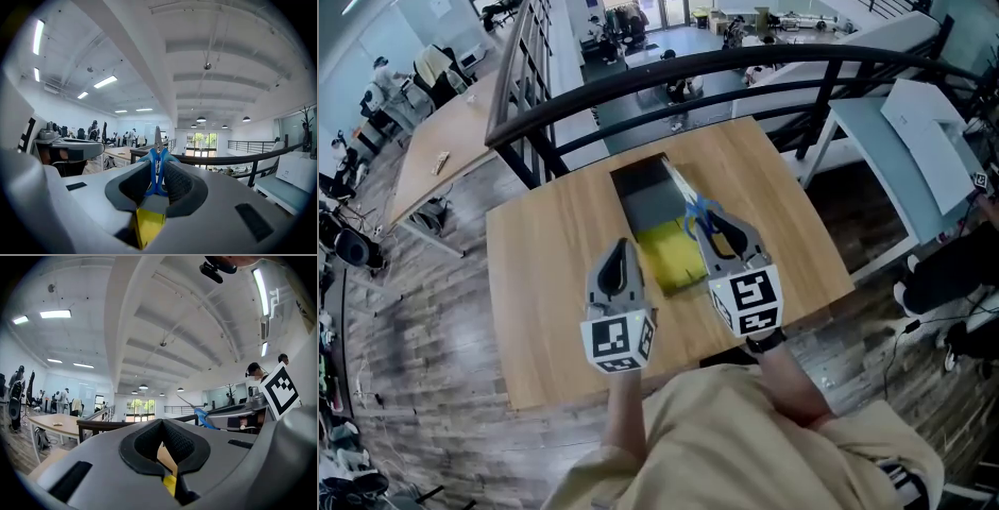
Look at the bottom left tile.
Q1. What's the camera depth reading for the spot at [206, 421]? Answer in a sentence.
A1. That's 0.15 m.

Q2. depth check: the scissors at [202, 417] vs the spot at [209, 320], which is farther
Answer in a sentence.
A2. I'd go with the spot at [209, 320].

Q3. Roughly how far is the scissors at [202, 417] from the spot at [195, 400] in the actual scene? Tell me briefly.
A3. Around 6.18 m, point to point.

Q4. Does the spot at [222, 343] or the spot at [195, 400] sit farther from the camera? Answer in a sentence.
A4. That would be the spot at [195, 400].

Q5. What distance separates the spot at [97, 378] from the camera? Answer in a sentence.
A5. The spot at [97, 378] sits about 4.08 m away.

